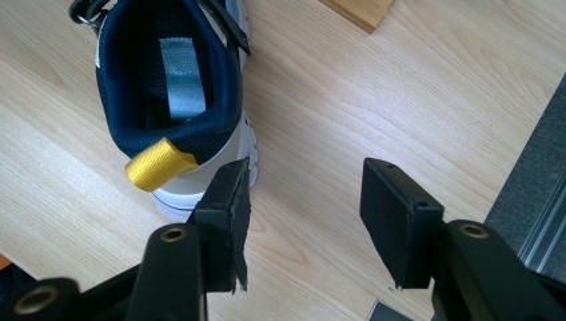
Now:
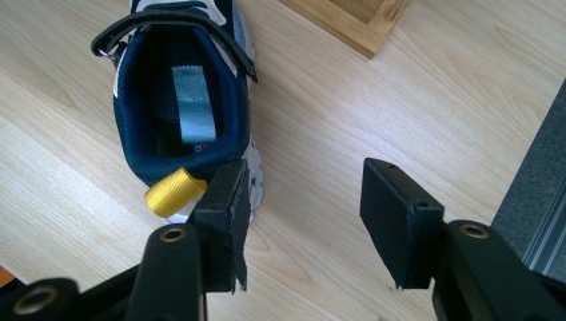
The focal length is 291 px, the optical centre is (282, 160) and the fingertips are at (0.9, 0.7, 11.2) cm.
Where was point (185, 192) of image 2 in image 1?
[169, 165]
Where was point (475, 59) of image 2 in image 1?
[481, 34]
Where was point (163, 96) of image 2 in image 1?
[151, 70]
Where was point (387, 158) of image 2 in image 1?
[387, 137]
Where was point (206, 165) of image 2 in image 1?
[191, 136]
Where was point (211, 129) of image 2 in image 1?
[201, 102]
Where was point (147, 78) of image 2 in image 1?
[133, 49]
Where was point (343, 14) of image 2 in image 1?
out of view
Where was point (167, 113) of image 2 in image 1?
[155, 86]
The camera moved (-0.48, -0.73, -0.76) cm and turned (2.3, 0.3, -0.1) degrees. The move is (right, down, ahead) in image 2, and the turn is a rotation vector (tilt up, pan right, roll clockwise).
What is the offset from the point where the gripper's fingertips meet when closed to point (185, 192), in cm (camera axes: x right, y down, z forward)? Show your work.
In image 1: (169, 165)
Lens distortion: small
Without the rotation = (169, 165) rotated by (-2.3, -0.3, 0.1) degrees = (167, 177)
Shift in x = 167 − 185 = -18 px
Pixels from centre = 167 − 282 = -115 px
Depth = (focal length × move right − pixels from centre × move ahead) ÷ shift = (291 × (-0.48) − (-115) × (-0.76)) ÷ (-18) = (-139.68 − 87.4) ÷ (-18) = -227.08 ÷ (-18) = 12.6 cm
Right of the camera = (x − centre x) × depth ÷ focal length = (185 − 282) × 12.6 ÷ 291 = -4.2 cm
Down from the camera = (y − centre y) × depth ÷ focal length = (192 − 160) × 12.6 ÷ 291 = 1.4 cm
From the fingertips = (right, down, depth) − fingertips = (-4.2, 1.4, 12.6) − (0.9, 0.7, 11.2) = (-5.1, 0.7, 1.4) cm
Would closing now pinch that exact spot? no
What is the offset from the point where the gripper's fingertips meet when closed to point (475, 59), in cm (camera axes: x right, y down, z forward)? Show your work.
In image 1: (481, 34)
Lens distortion: small
Without the rotation = (481, 34) rotated by (-2.3, -0.3, 0.1) degrees = (476, 48)
Shift in y = 48 − 59 = -11 px
Pixels from centre = 48 − 160 = -112 px
Depth = (focal length × move down − pixels from centre × move ahead) ÷ shift = (291 × (-0.73) − (-112) × (-0.76)) ÷ (-11) = (-212.43 − 85.12) ÷ (-11) = -297.55 ÷ (-11) = 27.1 cm
Right of the camera ≈ 18.2 cm
Down from the camera ≈ -9.4 cm
From the fingertips = (right, down, depth) − fingertips = (18.2, -9.4, 27.1) − (0.9, 0.7, 11.2) = (17.3, -10.1, 15.9) cm
Would closing now pinch that exact spot? no
